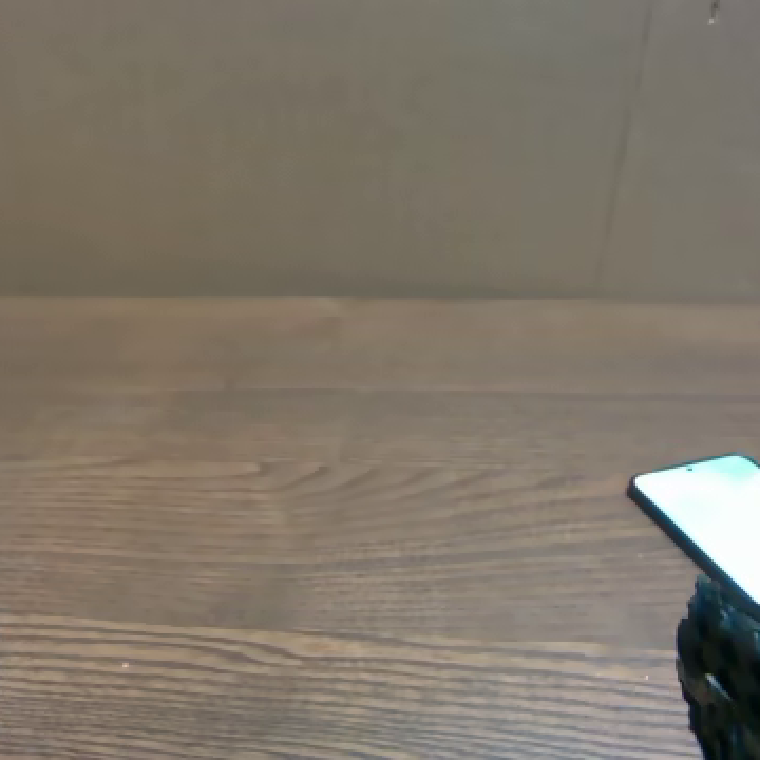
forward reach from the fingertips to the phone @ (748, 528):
19.7 centimeters
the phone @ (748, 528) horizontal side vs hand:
right
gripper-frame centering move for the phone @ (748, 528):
21.2 centimeters right, then 13.9 centimeters down
